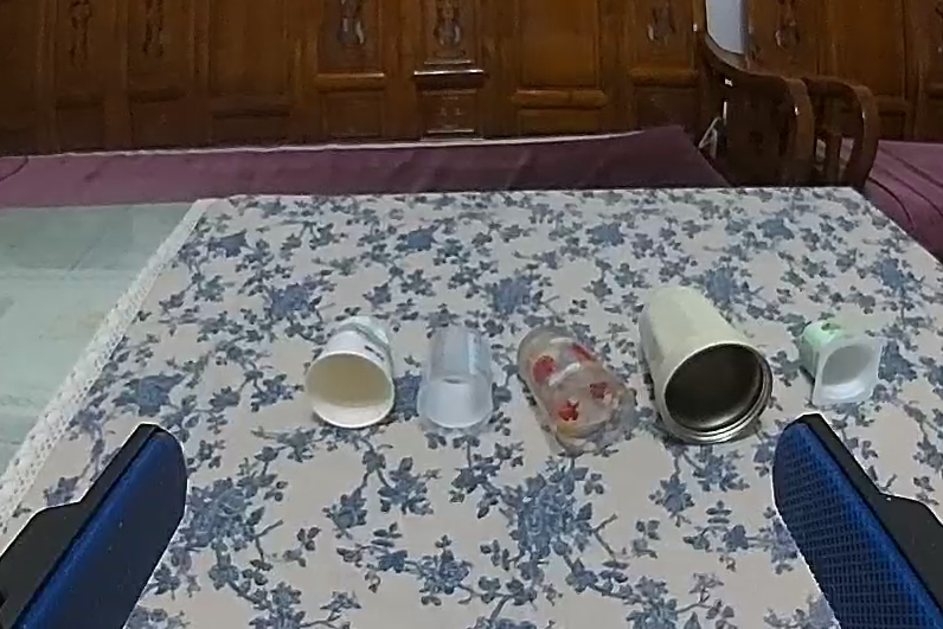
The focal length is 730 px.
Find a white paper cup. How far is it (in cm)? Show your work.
Position in the image: (352, 376)
Edges: (305, 377), (393, 369)
Size in pixels = sqrt((393 - 305)**2 + (377 - 369)**2) = 88 px
Physical size ~ 7.0 cm
Distance from the camera = focal length * physical size / size in pixels = 730 * 7.0 / 88 = 58.1 cm
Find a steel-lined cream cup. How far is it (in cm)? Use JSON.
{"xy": [707, 376], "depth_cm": 54.4}
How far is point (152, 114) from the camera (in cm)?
163.8
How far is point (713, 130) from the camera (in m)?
1.508
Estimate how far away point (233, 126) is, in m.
1.643
